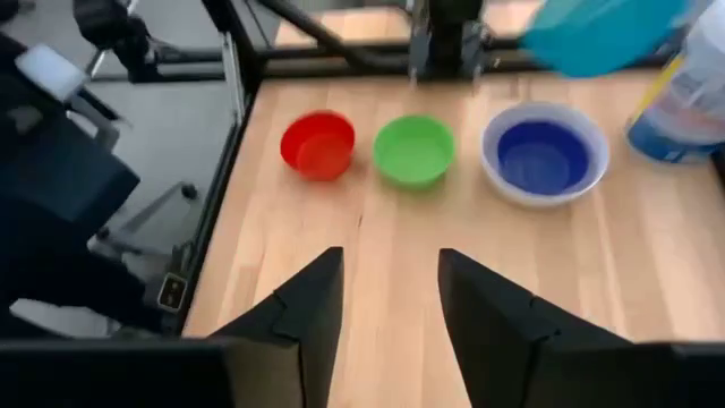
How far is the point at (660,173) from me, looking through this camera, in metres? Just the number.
0.510
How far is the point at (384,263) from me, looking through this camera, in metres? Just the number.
0.511
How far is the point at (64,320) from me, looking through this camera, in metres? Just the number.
1.367
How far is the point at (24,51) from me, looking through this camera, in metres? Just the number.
1.066
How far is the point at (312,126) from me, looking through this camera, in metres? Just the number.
0.609
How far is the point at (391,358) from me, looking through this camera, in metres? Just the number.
0.453
